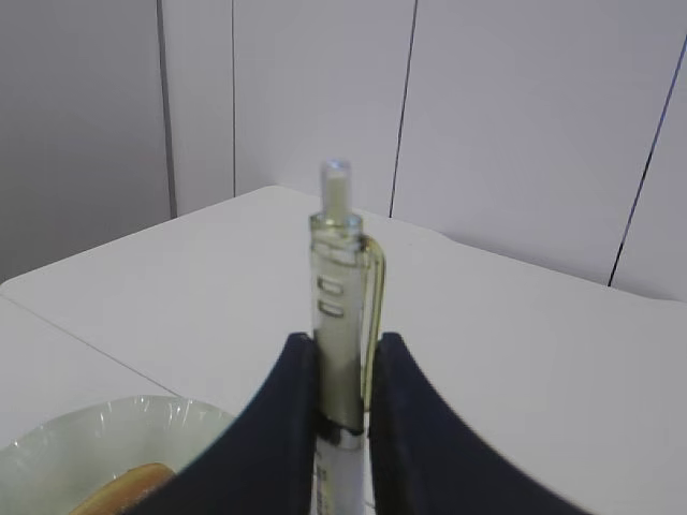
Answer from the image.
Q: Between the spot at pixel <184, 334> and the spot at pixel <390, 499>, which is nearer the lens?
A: The nearer one is the spot at pixel <390, 499>.
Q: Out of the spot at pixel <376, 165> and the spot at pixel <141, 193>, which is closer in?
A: The spot at pixel <376, 165> is closer to the camera.
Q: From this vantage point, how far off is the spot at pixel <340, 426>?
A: 113 millimetres from the camera.
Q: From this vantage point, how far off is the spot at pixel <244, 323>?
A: Its depth is about 671 millimetres.
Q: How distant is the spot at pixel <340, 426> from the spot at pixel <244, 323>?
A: Just about 577 millimetres.
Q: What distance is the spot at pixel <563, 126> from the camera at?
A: 823 millimetres or so.
